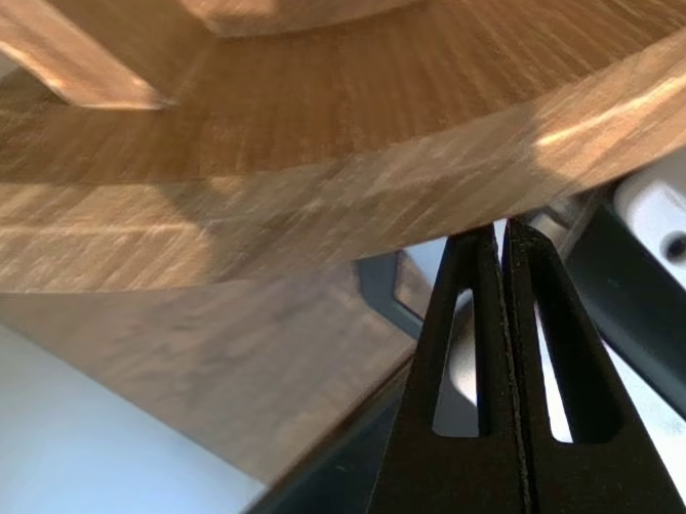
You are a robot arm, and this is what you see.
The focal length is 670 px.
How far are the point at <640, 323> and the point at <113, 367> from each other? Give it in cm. 81.4 centimetres
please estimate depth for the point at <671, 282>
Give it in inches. 9.0 inches
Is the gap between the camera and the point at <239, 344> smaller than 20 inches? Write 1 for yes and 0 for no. 0
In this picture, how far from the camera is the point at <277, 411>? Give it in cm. 97.2 centimetres
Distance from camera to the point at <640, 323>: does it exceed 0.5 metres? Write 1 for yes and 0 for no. 0
